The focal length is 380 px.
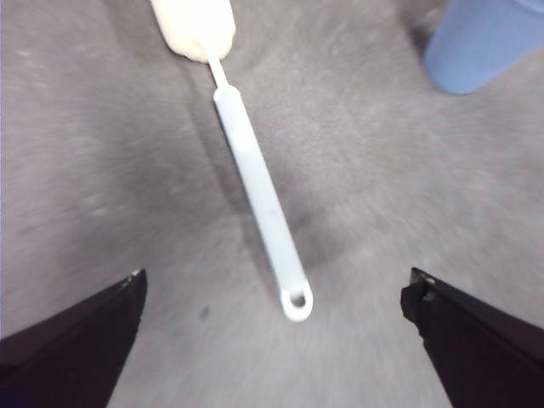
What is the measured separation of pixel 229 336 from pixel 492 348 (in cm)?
17.9

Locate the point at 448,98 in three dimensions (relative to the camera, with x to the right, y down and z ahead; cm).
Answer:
(14.4, -9.0, 32.8)

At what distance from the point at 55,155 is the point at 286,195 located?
0.522 ft

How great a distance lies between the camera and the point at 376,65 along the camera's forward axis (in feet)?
1.075

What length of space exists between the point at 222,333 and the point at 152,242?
0.074m

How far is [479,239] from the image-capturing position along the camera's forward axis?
0.289 m

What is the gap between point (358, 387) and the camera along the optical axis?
0.244 metres

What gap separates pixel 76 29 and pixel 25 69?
0.161 ft

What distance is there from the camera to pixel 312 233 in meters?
0.272

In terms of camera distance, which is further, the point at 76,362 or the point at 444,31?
the point at 444,31

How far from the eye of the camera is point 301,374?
0.241 m

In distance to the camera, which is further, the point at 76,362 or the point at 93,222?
the point at 93,222

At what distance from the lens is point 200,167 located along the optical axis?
27.5 cm

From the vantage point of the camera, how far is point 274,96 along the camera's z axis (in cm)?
30.4

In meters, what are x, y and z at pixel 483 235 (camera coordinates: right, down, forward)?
(0.153, 0.023, 0.291)

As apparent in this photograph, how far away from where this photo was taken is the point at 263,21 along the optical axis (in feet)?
1.069

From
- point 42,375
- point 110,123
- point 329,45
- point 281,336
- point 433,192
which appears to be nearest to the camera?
point 42,375

